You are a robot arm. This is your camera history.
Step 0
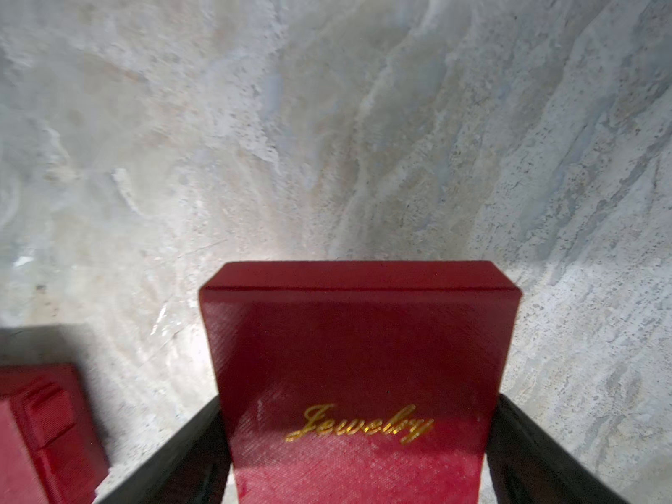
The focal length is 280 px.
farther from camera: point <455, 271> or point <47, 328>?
point <47, 328>
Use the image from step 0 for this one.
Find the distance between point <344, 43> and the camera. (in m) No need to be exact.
0.12
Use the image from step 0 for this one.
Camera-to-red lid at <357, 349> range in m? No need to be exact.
0.07
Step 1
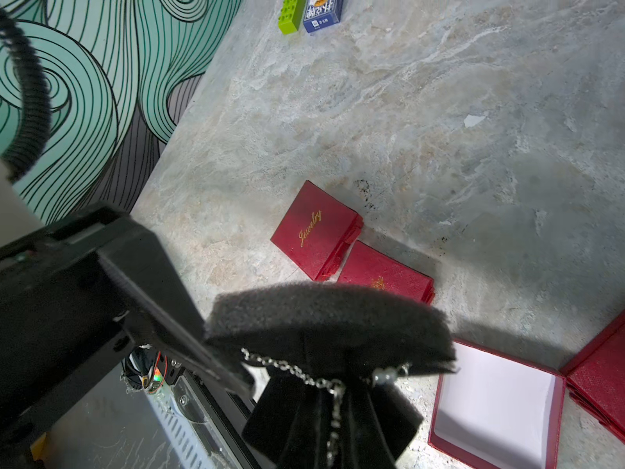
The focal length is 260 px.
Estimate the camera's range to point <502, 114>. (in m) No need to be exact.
0.26
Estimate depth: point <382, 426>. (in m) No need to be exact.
0.08
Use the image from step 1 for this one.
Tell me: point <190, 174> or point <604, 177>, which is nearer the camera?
point <604, 177>
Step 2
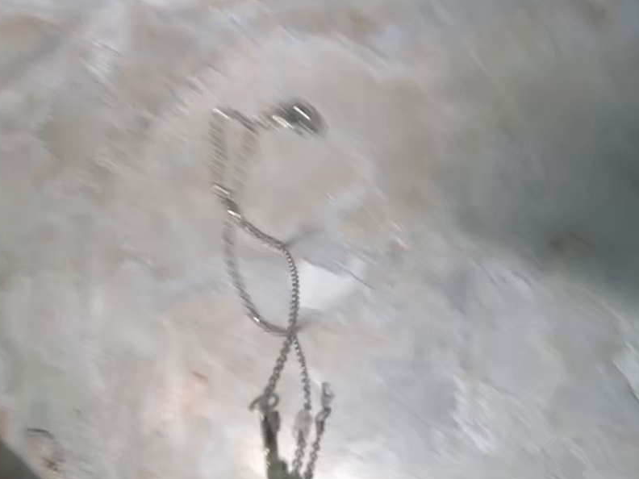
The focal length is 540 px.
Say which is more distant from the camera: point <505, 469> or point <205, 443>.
point <205, 443>
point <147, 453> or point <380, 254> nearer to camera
point <380, 254>
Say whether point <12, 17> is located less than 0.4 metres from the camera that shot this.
Yes
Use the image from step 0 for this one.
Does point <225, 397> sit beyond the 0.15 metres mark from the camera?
No
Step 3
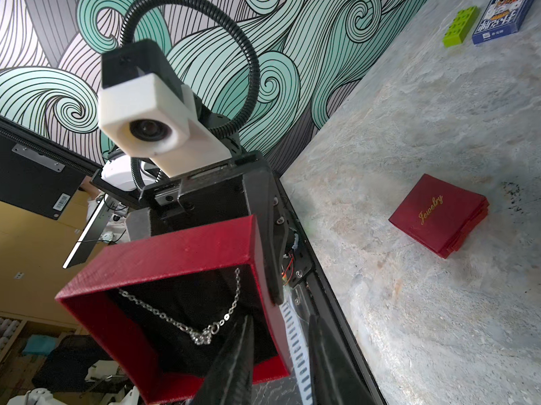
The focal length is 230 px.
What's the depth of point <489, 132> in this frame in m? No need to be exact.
0.33
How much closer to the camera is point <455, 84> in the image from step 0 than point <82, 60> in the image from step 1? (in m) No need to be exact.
0.37
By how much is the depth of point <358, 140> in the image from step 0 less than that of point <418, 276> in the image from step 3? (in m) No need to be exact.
0.19
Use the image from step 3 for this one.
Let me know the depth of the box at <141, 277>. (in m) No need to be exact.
0.09
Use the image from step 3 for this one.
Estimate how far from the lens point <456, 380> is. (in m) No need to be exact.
0.25
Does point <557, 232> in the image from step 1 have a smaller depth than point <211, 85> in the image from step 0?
No
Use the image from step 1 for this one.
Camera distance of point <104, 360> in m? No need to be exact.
0.14
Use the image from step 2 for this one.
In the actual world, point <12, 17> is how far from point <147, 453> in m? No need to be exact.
0.16
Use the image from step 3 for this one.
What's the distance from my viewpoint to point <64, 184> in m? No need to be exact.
0.75
